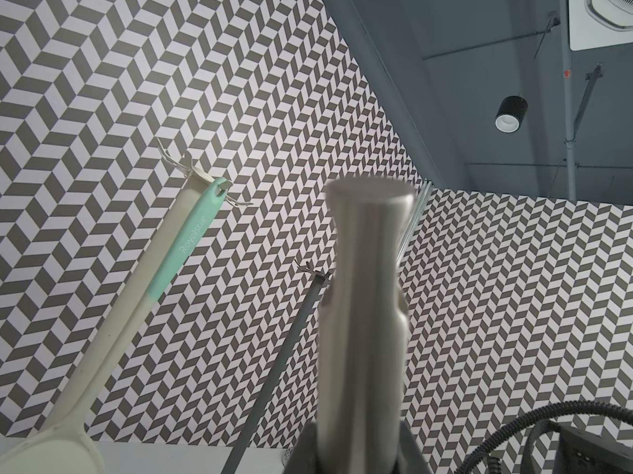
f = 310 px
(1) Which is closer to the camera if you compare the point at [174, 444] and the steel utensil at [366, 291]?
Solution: steel utensil at [366, 291]
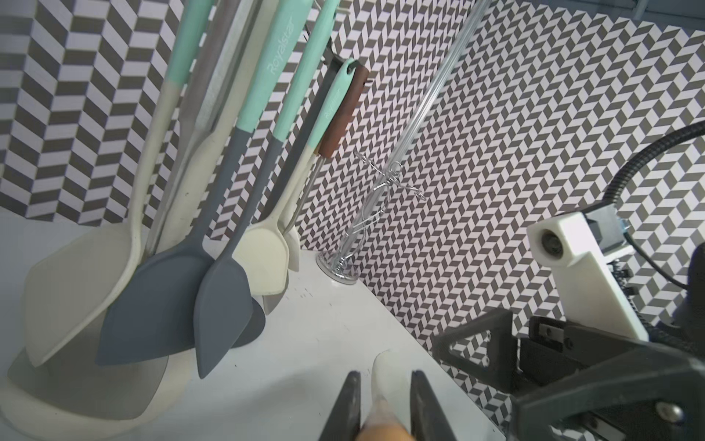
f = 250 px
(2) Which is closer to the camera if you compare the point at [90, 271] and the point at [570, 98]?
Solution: point at [90, 271]
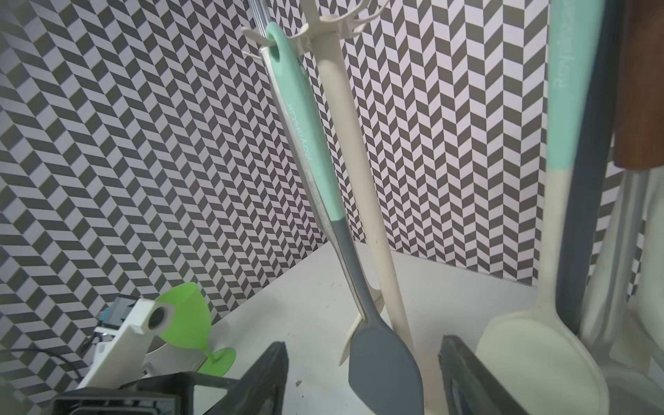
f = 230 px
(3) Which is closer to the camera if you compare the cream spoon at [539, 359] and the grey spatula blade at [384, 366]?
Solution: cream spoon
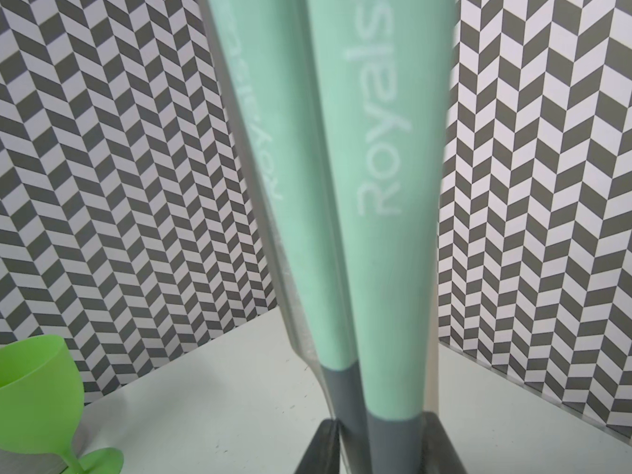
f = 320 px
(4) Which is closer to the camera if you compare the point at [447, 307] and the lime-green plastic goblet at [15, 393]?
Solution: lime-green plastic goblet at [15, 393]
